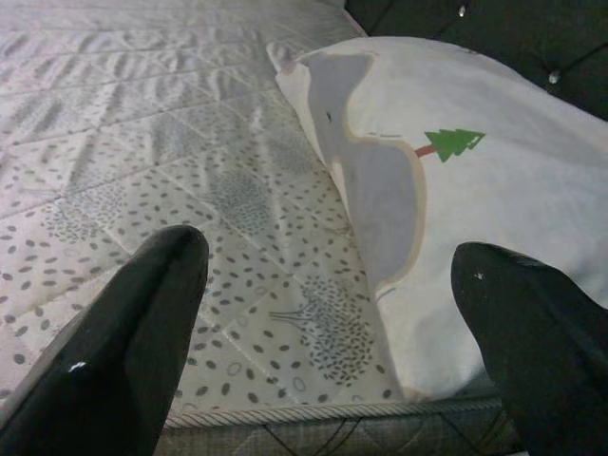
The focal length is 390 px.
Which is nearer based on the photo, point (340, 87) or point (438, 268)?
point (438, 268)

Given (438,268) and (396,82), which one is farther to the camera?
(396,82)

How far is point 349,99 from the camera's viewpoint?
44.1cm

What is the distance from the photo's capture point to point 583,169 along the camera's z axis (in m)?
0.305

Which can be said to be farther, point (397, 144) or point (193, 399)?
point (397, 144)

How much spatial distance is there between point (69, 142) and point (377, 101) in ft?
1.096

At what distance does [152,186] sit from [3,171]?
130 mm

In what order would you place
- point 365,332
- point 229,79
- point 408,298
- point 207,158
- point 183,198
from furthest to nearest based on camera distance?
1. point 229,79
2. point 207,158
3. point 183,198
4. point 365,332
5. point 408,298

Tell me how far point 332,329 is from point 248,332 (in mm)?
72

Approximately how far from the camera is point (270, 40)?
86.3cm

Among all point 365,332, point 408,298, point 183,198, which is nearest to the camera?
point 408,298

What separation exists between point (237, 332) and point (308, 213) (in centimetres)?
17.9

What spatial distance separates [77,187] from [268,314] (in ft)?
0.735

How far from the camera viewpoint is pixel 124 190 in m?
0.383

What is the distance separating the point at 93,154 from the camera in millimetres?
413

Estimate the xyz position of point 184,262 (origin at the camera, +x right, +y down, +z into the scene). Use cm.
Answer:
(-2.7, 0.7, 8.4)

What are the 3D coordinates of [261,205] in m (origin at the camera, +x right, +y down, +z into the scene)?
(-0.052, -0.025, 0.427)

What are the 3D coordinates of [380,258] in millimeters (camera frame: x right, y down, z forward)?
(54, 23, 294)

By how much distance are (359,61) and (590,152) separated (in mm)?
278

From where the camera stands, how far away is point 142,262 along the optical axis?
0.075m

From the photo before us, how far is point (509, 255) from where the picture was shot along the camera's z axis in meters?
0.086

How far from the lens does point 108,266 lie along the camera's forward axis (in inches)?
12.33

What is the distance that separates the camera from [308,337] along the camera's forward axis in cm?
31.7
